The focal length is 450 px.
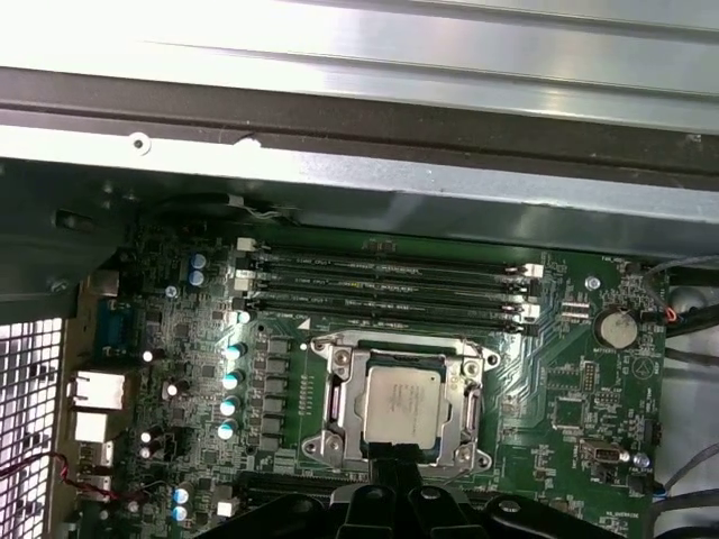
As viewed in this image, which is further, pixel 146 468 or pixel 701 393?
pixel 701 393

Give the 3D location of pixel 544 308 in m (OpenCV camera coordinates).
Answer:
(0.102, 0.018, 0.243)

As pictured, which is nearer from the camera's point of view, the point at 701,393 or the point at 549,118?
the point at 549,118

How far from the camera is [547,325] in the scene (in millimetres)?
243

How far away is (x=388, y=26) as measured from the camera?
0.878 feet

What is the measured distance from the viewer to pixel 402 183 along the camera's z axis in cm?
9.4

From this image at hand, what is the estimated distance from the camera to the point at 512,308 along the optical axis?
9.28 inches

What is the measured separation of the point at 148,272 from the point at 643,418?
28.3 centimetres

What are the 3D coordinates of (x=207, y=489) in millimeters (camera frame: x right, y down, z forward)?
(-81, 115, 238)

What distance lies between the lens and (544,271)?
243 mm

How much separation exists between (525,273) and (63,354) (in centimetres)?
22.6

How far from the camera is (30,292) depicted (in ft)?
0.539

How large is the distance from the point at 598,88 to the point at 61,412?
13.44 inches

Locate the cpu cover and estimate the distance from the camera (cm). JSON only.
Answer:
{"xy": [339, 393], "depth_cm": 23.6}

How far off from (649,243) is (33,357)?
272mm

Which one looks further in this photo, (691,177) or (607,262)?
(607,262)

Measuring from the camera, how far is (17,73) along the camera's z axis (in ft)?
0.302

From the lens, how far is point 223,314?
0.788 feet
